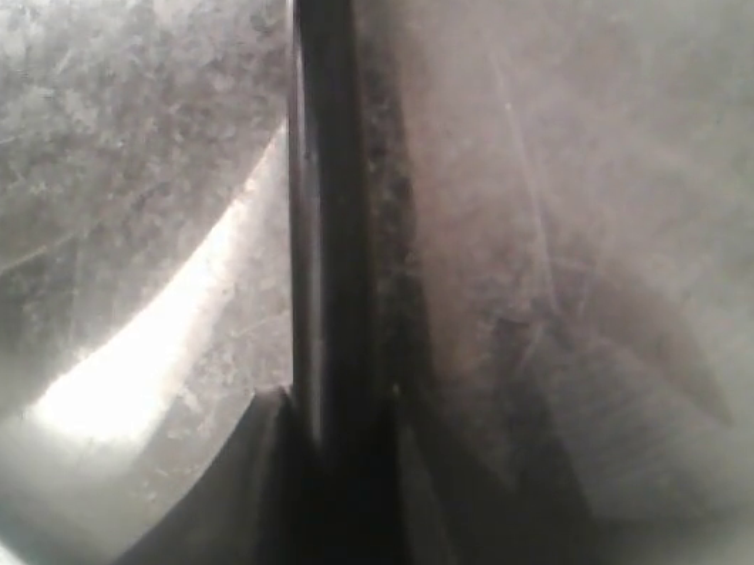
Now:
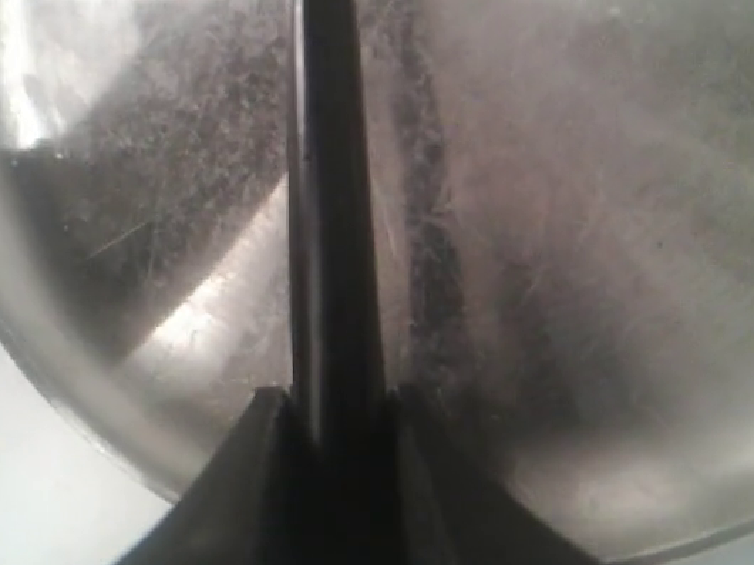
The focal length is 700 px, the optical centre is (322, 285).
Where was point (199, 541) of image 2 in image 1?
on the gripper
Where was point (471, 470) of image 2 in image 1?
on the gripper
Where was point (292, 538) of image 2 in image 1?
on the gripper
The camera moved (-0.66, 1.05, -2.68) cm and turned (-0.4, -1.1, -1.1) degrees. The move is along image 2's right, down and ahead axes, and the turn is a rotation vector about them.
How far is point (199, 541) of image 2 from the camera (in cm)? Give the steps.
Same point in image 1: it moves with the camera, so can't triangulate
Depth ≈ 8.2 cm
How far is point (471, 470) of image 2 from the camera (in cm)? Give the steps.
Same point in image 1: it moves with the camera, so can't triangulate
Depth ≈ 9.4 cm
